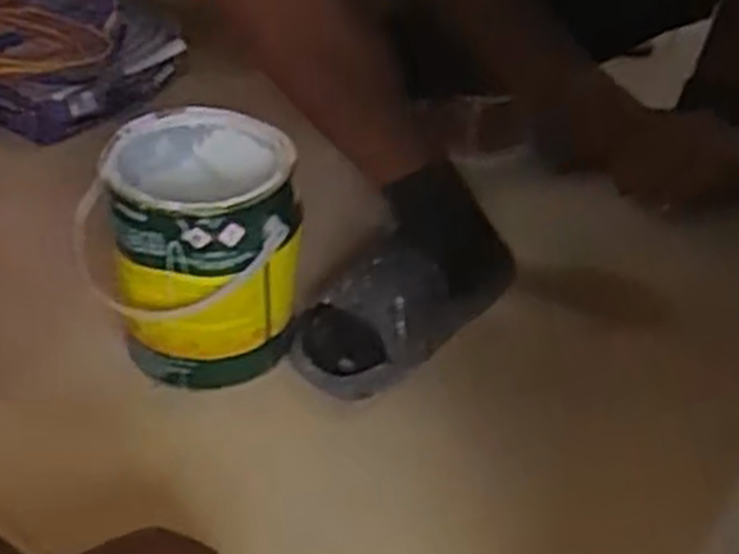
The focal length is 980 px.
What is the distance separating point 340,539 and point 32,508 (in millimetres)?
256

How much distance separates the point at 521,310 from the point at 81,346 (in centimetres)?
43.2

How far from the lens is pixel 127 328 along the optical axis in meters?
0.855

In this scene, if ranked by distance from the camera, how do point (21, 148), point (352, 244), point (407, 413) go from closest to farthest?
point (407, 413), point (352, 244), point (21, 148)

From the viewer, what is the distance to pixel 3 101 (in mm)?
1131

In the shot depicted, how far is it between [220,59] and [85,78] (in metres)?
0.171

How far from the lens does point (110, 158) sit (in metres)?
0.836

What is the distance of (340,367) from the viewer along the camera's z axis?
874 mm

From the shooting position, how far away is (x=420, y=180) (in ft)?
3.042

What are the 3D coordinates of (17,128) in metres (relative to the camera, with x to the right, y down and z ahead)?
(-0.420, -0.177, 1.156)

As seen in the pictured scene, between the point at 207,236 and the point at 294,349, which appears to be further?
the point at 294,349

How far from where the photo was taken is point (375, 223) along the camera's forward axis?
962 millimetres

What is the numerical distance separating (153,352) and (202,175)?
171 millimetres

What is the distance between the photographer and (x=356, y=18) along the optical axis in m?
1.131

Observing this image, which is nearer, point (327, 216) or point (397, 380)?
point (397, 380)

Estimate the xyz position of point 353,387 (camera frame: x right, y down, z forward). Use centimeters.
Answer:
(-1.4, 9.9, 87.4)

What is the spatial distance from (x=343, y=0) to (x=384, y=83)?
17.3 centimetres

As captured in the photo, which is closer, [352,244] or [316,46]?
[352,244]

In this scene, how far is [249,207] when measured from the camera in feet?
2.567

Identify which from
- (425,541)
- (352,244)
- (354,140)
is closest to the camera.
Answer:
(425,541)

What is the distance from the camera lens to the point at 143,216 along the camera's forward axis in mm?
776

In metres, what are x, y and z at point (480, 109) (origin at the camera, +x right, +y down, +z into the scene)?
(0.129, -0.195, 1.153)

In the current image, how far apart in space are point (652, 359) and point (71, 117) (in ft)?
2.311
